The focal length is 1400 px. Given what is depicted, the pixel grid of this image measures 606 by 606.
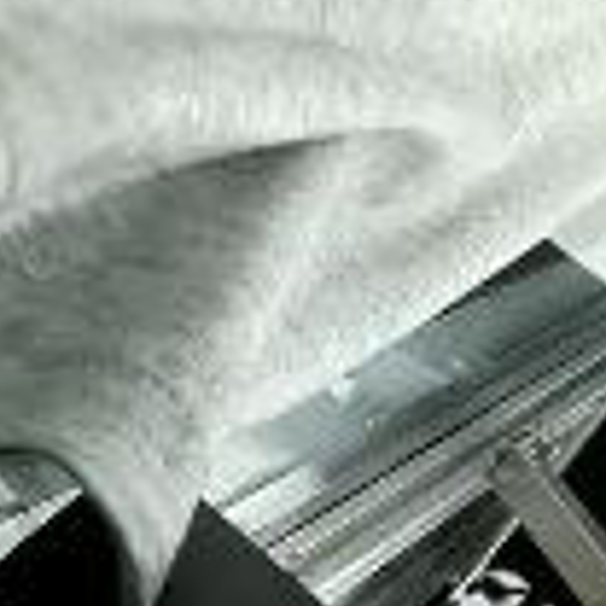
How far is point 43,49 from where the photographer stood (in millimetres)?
153

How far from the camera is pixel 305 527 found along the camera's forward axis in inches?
17.01

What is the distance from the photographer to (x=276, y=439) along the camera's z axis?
36.0cm

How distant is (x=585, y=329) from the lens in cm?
57.6

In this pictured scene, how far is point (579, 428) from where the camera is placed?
630mm

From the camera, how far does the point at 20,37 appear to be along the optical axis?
15.0 cm

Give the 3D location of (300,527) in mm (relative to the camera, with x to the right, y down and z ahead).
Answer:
(-1, 69, 431)

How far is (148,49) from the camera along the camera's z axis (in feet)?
0.548

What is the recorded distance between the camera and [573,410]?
0.589 m

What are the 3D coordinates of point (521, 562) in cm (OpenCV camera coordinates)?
(10.6, 12.8, 70.6)

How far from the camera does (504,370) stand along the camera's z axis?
0.513 meters

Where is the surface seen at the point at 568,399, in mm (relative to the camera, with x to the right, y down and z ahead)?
(107, 39, 589)
